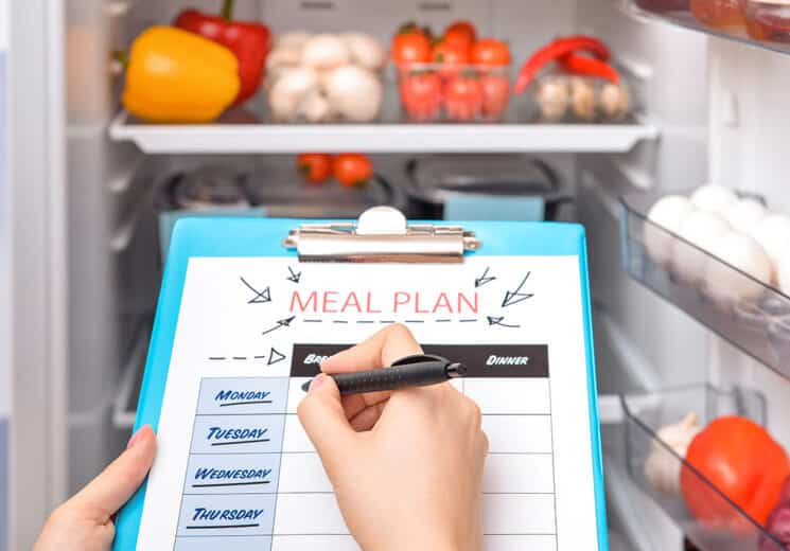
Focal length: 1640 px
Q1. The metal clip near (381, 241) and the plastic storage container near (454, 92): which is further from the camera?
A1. plastic storage container

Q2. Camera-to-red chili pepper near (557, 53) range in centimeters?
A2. 161

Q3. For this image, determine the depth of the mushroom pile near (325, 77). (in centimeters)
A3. 158

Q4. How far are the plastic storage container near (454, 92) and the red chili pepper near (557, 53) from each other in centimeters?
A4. 12

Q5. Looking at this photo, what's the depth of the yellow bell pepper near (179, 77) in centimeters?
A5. 154

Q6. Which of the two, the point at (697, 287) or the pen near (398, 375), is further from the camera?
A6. point at (697, 287)

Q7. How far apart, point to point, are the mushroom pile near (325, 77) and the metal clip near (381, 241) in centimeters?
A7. 49

